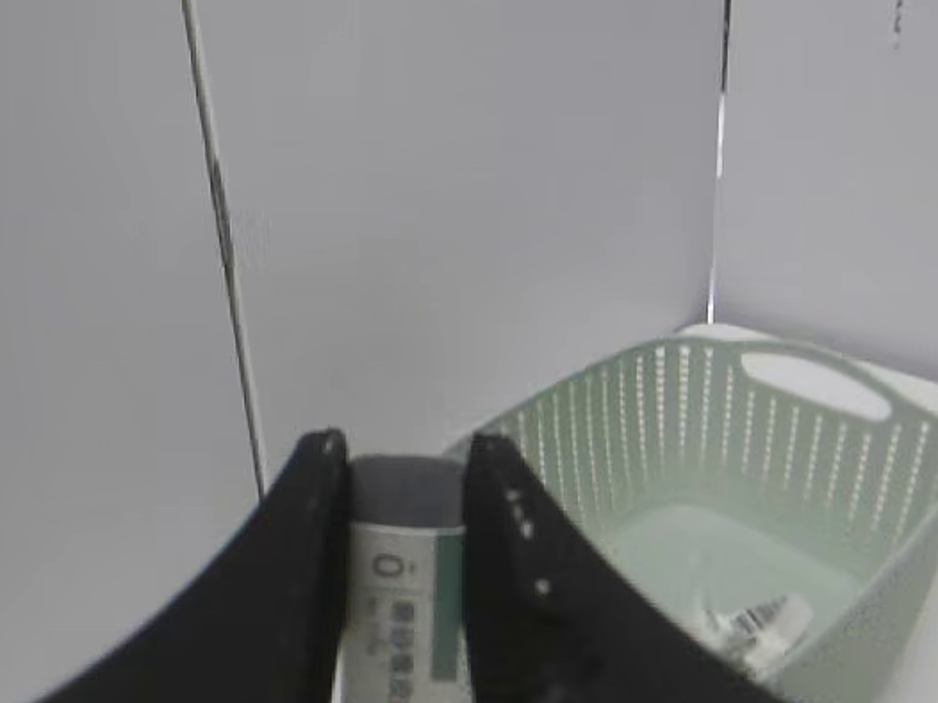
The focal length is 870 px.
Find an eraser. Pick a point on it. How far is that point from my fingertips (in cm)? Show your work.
Where the fingertips would meet: pixel (404, 523), depth ~ 12.0 cm
Eraser: pixel (407, 620), depth ~ 10.2 cm
Ahead = object depth - fingertip depth = 10.2 - 12.0 = -1.8 cm
Right of the fingertips ~ 0.0 cm
Down from the fingertips ~ 0.6 cm
Straight-line distance = sqrt(ahead**2 + right**2 + down**2) = sqrt((-1.8)**2 + 0.0**2 + 0.6**2) = 1.9 cm
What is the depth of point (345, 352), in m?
0.412
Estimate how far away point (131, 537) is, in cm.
35.6
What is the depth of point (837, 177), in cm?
55.6
